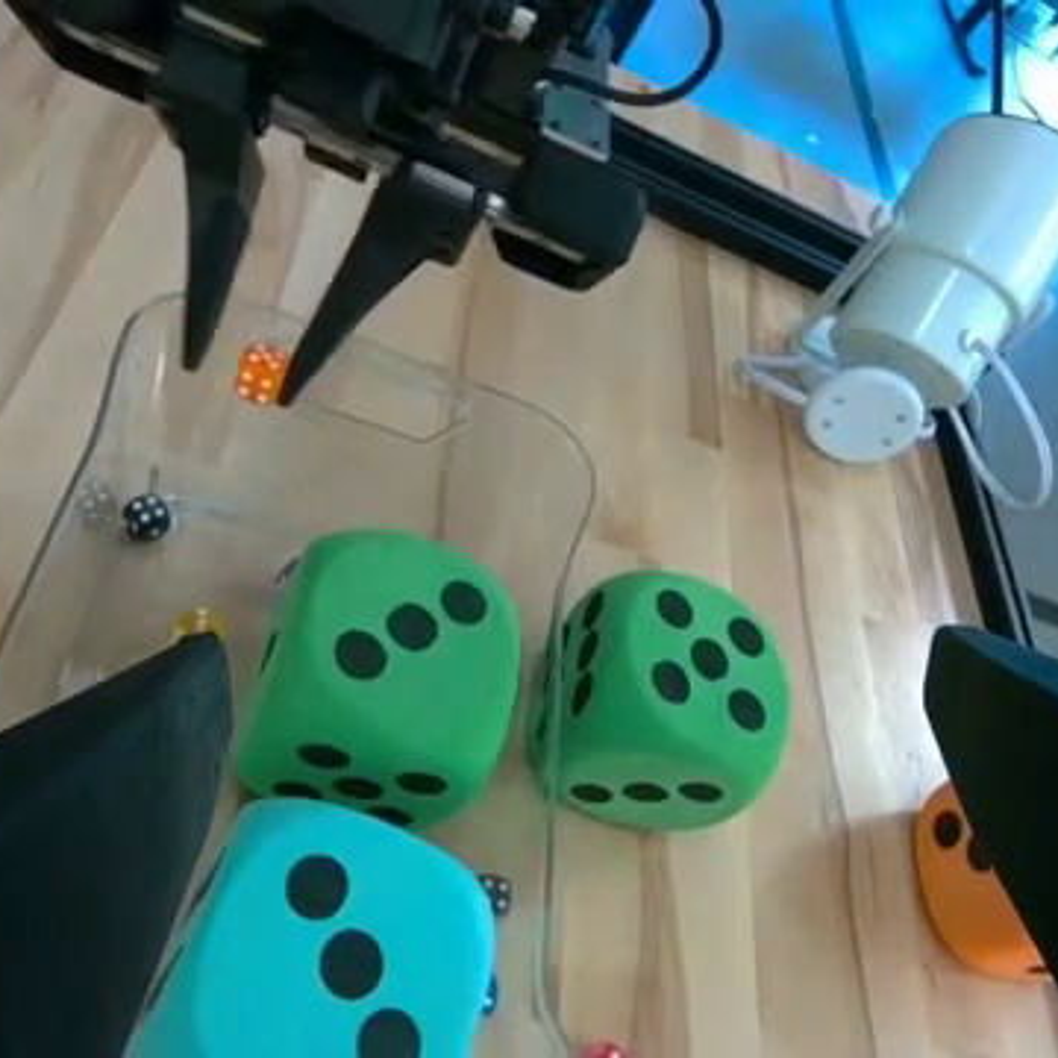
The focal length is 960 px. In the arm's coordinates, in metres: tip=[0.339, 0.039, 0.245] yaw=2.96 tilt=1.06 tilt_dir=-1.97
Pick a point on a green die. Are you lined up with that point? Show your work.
Green die: at (380, 718)
Going straight down, the gripper lands at: (298, 1005)
Gap right in the picture ≈ 0.014 m
Gap up in the picture ≈ 0.081 m
Picture right, in the arm's axes = (cos(yaw), sin(yaw)) = (cos(2.96), sin(2.96)) = (-0.984, 0.181)
Picture up, in the arm's axes = (-sin(yaw), cos(yaw)) = (-0.181, -0.984)
Move = gap right · picture right + gap up · picture up = 0.014 · (-0.984, 0.181) + 0.081 · (-0.181, -0.984) = (-0.028, -0.077) m
Target = tip + move = (0.339, 0.039) + (-0.028, -0.077) = (0.311, -0.038) m
Length of the move = √((-0.028)² + (-0.077)²) = 0.082 m
Lined up (within 0.02 m)? 0.082 ≥ 0.02, so no
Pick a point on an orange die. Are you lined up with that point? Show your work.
Orange die: at (968, 900)
Going straight down, the gripper lands at: (298, 1005)
Gap right in the picture ≈ 0.297 m
Gap up in the picture ≈ 0.077 m
Picture right, in the arm's axes = (cos(yaw), sin(yaw)) = (cos(2.96), sin(2.96)) = (-0.984, 0.181)
Picture up, in the arm's axes = (-sin(yaw), cos(yaw)) = (-0.181, -0.984)
Move = gap right · picture right + gap up · picture up = 0.297 · (-0.984, 0.181) + 0.077 · (-0.181, -0.984) = (-0.306, -0.022) m
Target = tip + move = (0.339, 0.039) + (-0.306, -0.022) = (0.033, 0.017) m
Length of the move = √((-0.306)² + (-0.022)²) = 0.307 m
Lined up (within 0.02 m)? 0.307 ≥ 0.02, so no
